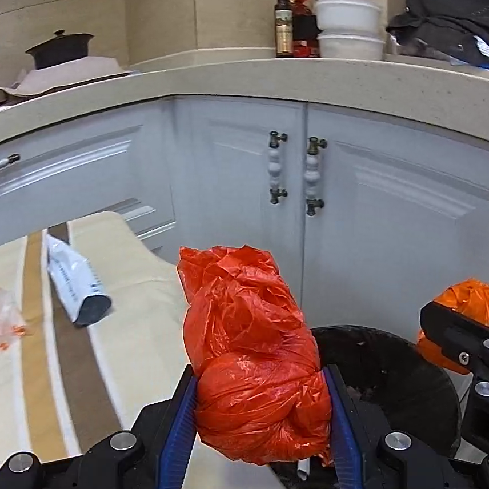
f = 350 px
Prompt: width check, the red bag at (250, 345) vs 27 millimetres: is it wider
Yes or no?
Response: yes

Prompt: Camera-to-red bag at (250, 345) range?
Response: approx. 105 millimetres

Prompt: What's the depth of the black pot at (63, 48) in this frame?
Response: approx. 639 millimetres

